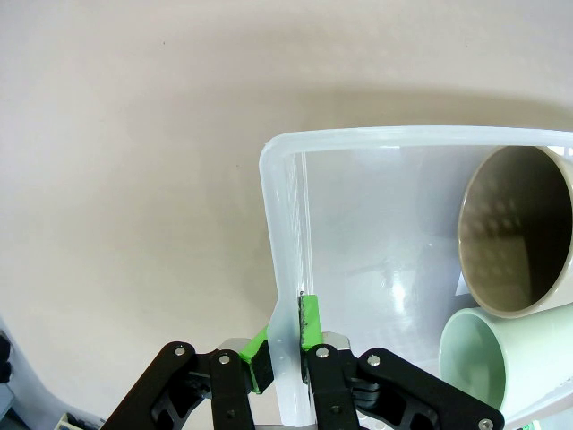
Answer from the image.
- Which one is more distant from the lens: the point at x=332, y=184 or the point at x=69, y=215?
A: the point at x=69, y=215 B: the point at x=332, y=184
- A
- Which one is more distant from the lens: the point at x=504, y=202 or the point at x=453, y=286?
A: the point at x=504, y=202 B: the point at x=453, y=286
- B
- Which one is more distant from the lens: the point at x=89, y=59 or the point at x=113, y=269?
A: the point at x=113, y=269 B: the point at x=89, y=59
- A
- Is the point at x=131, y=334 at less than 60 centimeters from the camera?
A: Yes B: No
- A
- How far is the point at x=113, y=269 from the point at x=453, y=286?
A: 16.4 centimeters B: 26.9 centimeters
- B
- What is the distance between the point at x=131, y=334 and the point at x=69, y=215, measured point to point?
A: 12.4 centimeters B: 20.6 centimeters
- A
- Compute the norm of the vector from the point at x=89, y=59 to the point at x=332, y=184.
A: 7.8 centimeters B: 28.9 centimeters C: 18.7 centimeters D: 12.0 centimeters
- C
